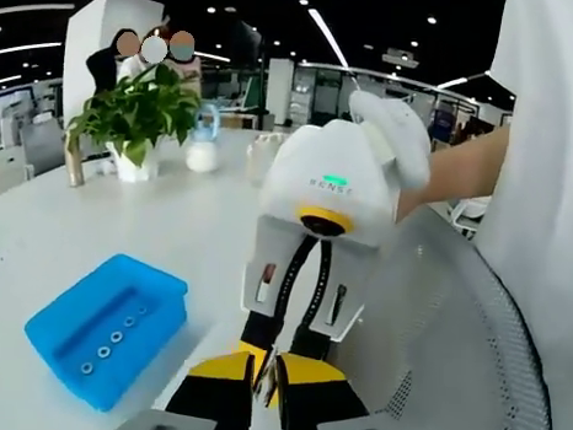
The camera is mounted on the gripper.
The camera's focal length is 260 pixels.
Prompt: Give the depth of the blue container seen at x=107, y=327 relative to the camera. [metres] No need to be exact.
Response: 0.23 m

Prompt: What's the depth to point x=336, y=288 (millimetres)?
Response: 159 mm

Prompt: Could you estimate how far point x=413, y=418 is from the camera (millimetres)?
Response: 161 mm

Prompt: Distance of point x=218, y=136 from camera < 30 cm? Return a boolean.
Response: False

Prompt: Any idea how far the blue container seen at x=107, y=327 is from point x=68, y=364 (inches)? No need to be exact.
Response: 3 in

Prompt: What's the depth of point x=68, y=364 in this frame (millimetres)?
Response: 168 mm

